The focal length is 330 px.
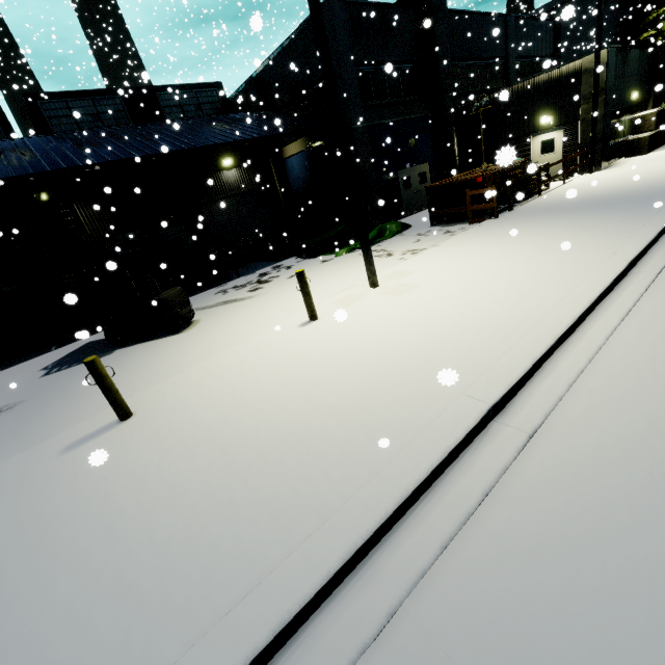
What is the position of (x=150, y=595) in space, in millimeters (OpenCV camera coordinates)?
(-1487, 2148, 2711)

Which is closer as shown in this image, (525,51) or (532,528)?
(532,528)

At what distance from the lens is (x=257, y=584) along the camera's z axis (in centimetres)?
258

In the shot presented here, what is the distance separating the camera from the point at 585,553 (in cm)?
245

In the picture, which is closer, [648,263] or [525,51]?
[648,263]

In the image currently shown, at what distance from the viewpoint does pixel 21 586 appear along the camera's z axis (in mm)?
3107

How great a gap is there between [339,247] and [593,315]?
11.8 metres

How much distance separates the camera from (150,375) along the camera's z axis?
24.5 ft

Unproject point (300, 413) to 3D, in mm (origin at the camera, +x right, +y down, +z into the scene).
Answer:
(-425, 1079, 4457)

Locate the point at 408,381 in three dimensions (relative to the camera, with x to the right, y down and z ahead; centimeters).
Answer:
(103, 67, 449)

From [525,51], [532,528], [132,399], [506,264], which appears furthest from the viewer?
[525,51]

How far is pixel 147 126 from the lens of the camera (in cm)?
1709

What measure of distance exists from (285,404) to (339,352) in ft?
4.83

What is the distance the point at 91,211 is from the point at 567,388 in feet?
68.6

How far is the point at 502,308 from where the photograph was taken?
5750 millimetres

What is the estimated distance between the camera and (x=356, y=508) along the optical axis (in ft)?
9.54

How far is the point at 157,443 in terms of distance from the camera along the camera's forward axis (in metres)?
4.68

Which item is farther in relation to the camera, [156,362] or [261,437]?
[156,362]

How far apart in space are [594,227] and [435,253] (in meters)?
3.95

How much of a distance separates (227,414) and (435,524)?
3.22m

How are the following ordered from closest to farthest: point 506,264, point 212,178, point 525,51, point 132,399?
point 132,399
point 506,264
point 212,178
point 525,51

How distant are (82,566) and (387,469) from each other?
119 inches

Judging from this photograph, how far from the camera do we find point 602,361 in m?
4.28
